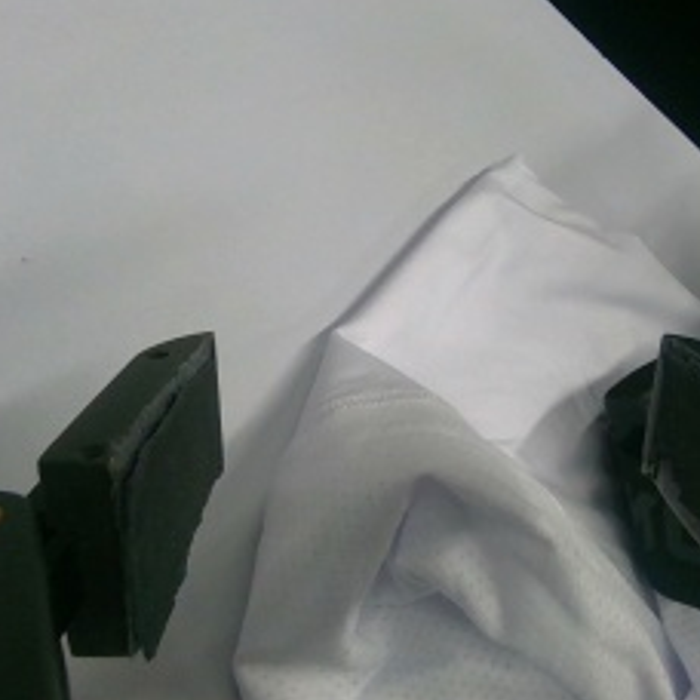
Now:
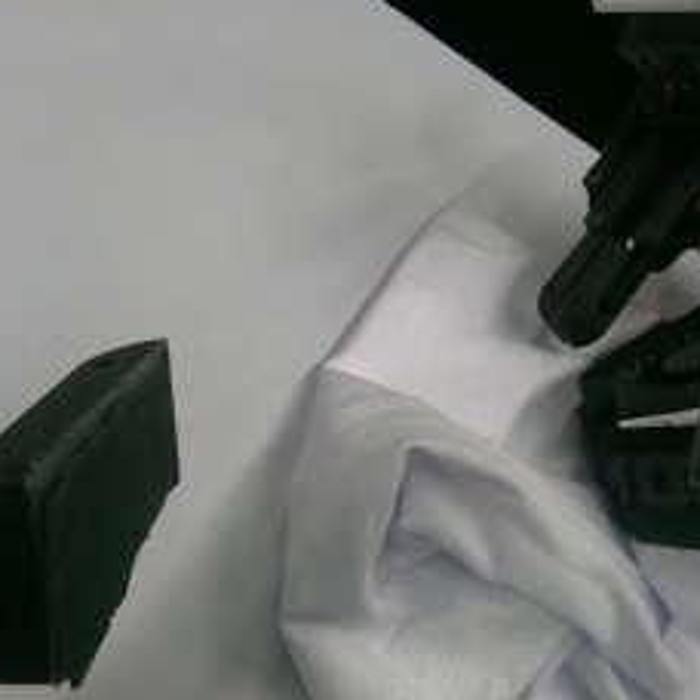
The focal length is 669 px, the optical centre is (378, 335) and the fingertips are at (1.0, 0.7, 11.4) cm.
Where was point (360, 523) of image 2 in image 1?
[349, 557]
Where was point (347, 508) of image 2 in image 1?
[335, 532]
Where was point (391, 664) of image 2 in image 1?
out of view
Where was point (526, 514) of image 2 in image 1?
[554, 572]
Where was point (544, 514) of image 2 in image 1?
[574, 574]
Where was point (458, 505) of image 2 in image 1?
[469, 545]
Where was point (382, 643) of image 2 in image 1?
[356, 691]
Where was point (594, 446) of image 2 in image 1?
[617, 474]
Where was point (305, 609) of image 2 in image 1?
[267, 650]
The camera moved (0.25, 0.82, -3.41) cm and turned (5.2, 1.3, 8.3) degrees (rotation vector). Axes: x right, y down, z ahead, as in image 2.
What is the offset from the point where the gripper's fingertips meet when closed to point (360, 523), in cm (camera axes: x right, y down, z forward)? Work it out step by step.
Match in image 1: (349, 557)
Lens distortion: small
With the camera's turn undone = (349, 557) rotated by (-5.2, -1.3, -8.3) degrees = (371, 630)
Disparity in y = 630 - 523 = 107 px
Pixels from centre = 630 - 335 = 295 px
Depth = (focal length * move down - pixels from centre * move ahead) / disparity = (669 * 0.82 - 295 * (-3.41)) / 107 = (548.58 - (-1005.95)) / 107 = 1554.53 / 107 = 14.5 cm
Right of the camera = (x - centre x) * depth / focal length = (360 - 378) * 14.5 / 669 = -0.4 cm
Down from the camera = (y - centre y) * depth / focal length = (523 - 335) * 14.5 / 669 = 4.1 cm
Offset = (right, down, depth) - fingertips = (-0.4, 4.1, 14.5) - (1.0, 0.7, 11.4) = (-1.4, 3.4, 3.1) cm
Is that point where the fingertips would close? no
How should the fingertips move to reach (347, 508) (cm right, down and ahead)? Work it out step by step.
Match in image 1: (335, 532)
Lens distortion: small
With the camera's turn undone = (335, 532) rotated by (-5.2, -1.3, -8.3) degrees = (353, 606)
Disparity in y = 606 - 508 = 98 px
Pixels from centre = 606 - 335 = 271 px
Depth = (focal length * move down - pixels from centre * move ahead) / disparity = (669 * 0.82 - 271 * (-3.41)) / 98 = (548.58 - (-924.11)) / 98 = 1472.69 / 98 = 15.0 cm
Right of the camera = (x - centre x) * depth / focal length = (347 - 378) * 15.0 / 669 = -0.7 cm
Down from the camera = (y - centre y) * depth / focal length = (508 - 335) * 15.0 / 669 = 3.9 cm
Offset = (right, down, depth) - fingertips = (-0.7, 3.9, 15.0) - (1.0, 0.7, 11.4) = (-1.7, 3.2, 3.6) cm
Is that point where the fingertips would close? no
